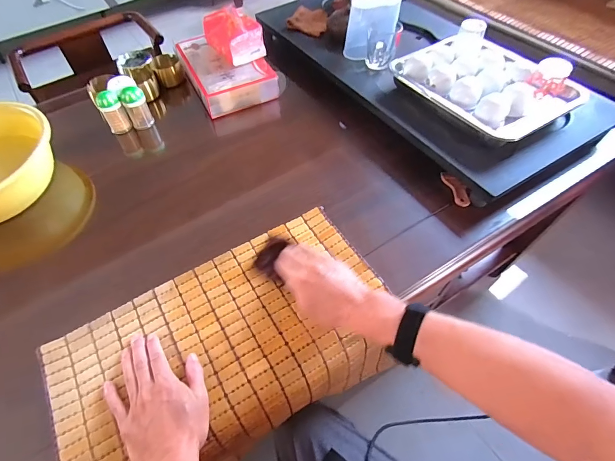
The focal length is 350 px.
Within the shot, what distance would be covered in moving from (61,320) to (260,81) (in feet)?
1.987

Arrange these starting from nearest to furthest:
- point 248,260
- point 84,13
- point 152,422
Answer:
1. point 152,422
2. point 248,260
3. point 84,13

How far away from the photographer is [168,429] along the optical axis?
1.272 feet

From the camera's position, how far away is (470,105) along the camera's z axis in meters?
0.658

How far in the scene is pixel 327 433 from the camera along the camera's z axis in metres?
0.534

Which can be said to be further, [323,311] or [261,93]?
[261,93]

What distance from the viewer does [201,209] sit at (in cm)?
66.2

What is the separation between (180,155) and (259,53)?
30.8 centimetres

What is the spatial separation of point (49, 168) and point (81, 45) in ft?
3.347

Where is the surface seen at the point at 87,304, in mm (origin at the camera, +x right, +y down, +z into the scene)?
(-368, 123, 546)

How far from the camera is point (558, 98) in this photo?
2.186 feet

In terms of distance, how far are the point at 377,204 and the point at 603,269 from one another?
101.7 cm

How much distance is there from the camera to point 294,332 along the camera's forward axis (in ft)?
1.591

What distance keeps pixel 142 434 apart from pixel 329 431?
0.279 metres

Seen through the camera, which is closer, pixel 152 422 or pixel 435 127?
pixel 152 422

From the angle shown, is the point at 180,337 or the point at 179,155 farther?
the point at 179,155

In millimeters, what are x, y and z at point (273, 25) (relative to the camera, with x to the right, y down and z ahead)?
(-92, -541, 907)

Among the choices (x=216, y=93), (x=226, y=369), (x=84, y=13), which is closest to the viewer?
(x=226, y=369)

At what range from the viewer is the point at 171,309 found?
0.506 meters

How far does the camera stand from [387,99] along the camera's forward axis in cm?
72.8

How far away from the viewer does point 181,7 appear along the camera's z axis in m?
2.142

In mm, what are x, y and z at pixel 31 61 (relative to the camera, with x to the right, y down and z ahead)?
(-1115, -681, 1305)

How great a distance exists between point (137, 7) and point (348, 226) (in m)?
2.214
